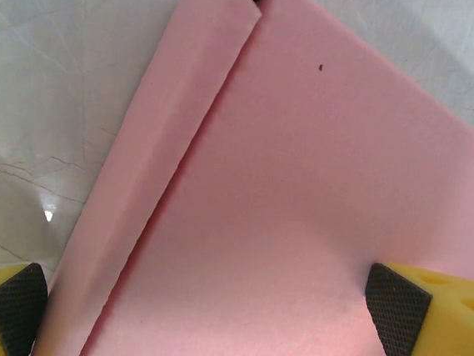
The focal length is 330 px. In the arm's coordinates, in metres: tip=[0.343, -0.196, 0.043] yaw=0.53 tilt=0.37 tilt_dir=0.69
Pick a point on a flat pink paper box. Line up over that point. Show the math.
Flat pink paper box: at (290, 206)
Going straight down, the gripper lands at: (205, 280)
Offset right in the image: about 0.015 m
Offset up in the image: about 0.029 m
Image right, in the arm's axes = (cos(yaw), sin(yaw)) = (cos(0.53), sin(0.53)) = (0.863, 0.506)
Image up, in the arm's axes = (-sin(yaw), cos(yaw)) = (-0.506, 0.863)
Move = offset right * image right + offset up * image up = 0.015 * (0.863, 0.506) + 0.029 * (-0.506, 0.863) = (-0.002, 0.033) m
Goal = tip + move = (0.343, -0.196) + (-0.002, 0.033) = (0.341, -0.163) m
Length of the move = sqrt((-0.002)^2 + 0.033^2) = 0.033 m
Lined up before the move (within 0.02 m)? 0.033 >= 0.02, so no
